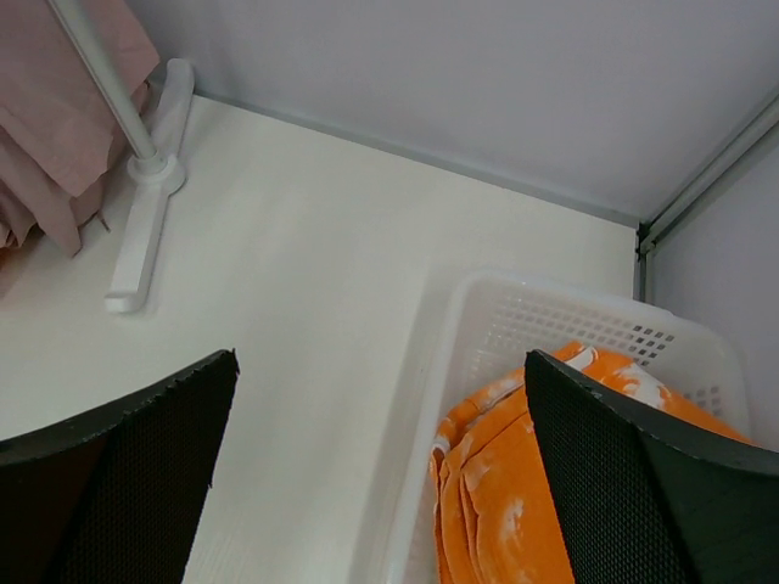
To hold on to the orange white-printed trousers at 536,487 for as long as possible while panning, which way should the camera go, right or left?

Right

If this photo were cropped to just its right half, would most of the white basket at 572,304 survive the crop?

Yes

